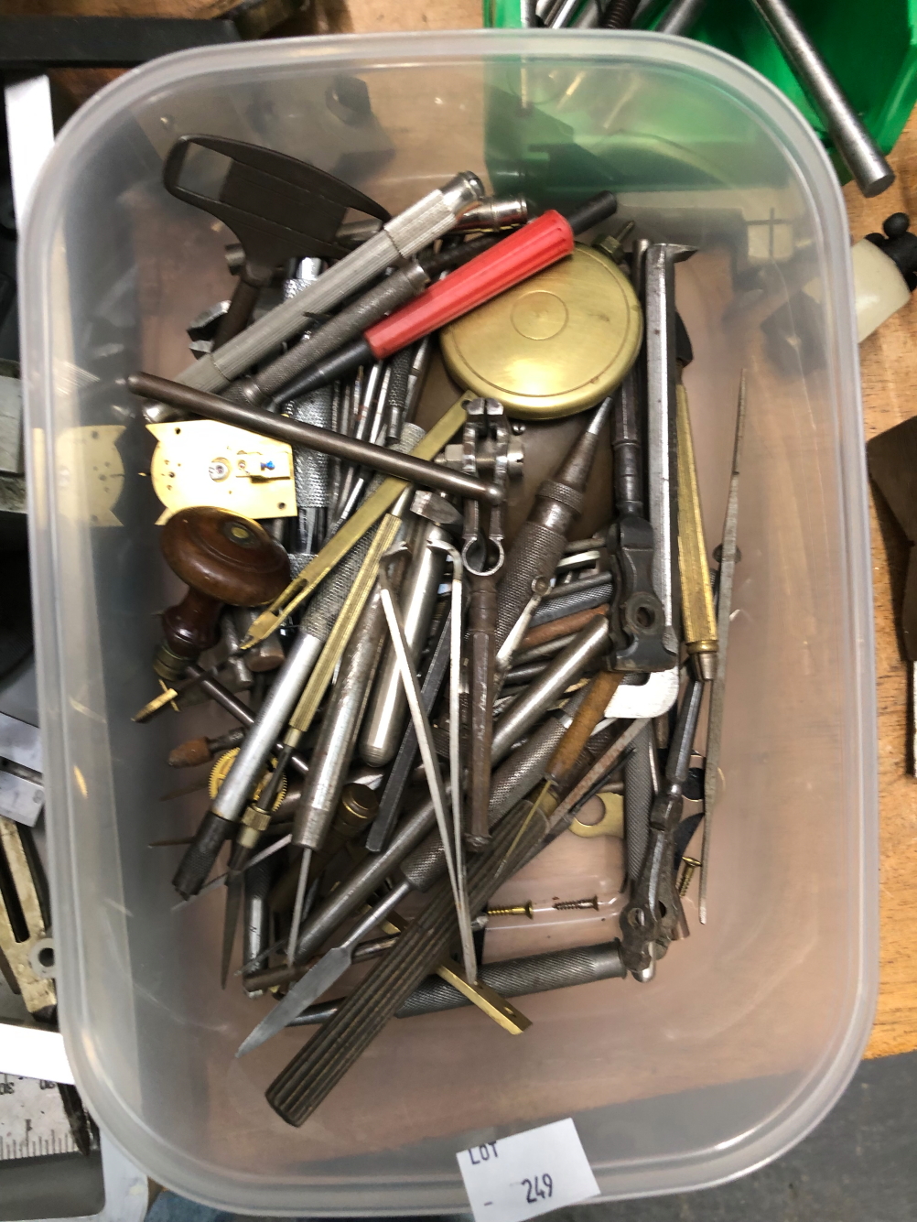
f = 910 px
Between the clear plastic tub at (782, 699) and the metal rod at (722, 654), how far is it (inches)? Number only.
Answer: 0.7
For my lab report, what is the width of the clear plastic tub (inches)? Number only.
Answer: 7.6
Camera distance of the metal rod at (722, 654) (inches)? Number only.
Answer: 9.0
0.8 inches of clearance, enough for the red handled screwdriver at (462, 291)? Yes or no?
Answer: yes
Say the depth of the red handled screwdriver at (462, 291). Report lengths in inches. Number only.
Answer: 8.8
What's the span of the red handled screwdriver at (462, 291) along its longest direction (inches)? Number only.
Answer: 3.8
